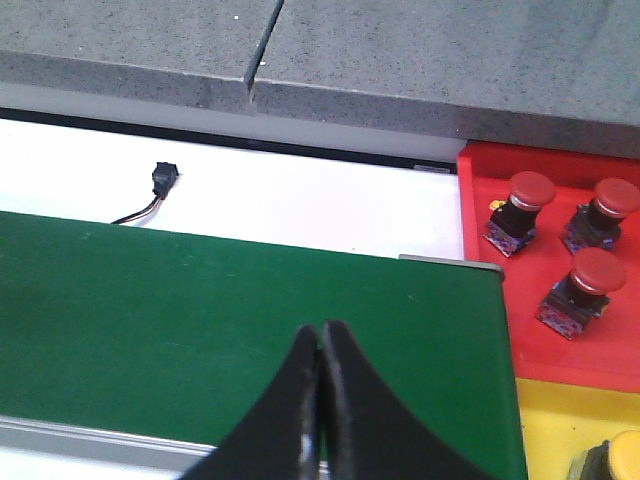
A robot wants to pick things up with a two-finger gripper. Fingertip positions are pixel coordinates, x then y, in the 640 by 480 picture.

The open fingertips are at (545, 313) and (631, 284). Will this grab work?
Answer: Yes

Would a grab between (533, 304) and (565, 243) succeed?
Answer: No

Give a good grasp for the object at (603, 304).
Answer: [[547, 265], [619, 314]]

